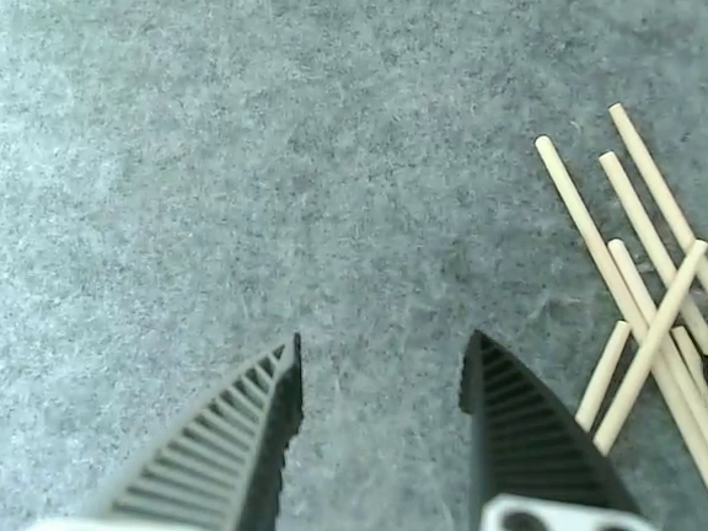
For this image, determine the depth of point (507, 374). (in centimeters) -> ~11.4 cm.
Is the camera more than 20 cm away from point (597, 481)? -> Nope.
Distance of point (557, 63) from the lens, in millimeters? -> ~222 mm.
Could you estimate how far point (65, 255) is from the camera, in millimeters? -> ~222 mm.
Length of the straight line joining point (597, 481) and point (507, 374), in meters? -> ~0.031 m.
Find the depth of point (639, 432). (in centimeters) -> ~20.0 cm.
